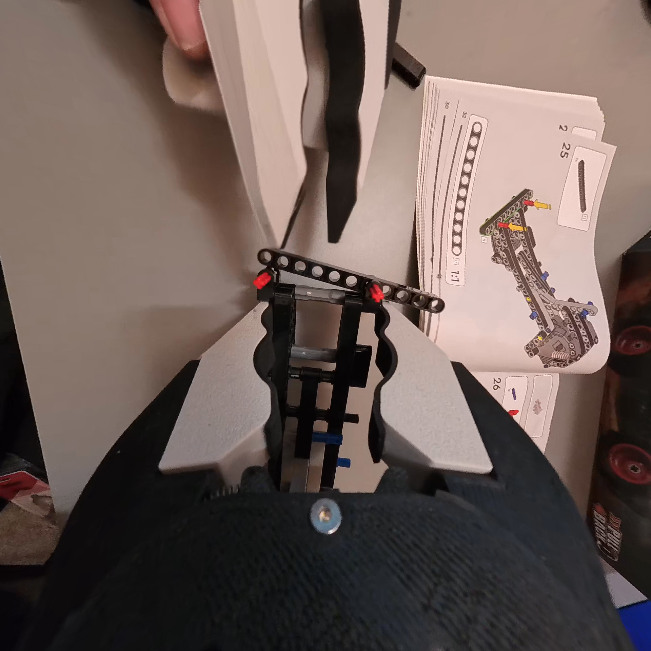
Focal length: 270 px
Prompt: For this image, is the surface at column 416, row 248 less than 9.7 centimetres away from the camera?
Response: No

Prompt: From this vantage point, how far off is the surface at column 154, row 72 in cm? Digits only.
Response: 15.1

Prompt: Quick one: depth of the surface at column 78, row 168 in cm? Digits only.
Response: 15.4

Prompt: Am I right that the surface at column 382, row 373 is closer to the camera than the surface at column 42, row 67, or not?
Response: Yes

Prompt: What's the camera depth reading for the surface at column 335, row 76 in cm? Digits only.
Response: 10.8

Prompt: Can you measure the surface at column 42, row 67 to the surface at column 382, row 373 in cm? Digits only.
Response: 23.4

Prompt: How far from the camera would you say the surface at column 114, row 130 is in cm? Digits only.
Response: 15.3

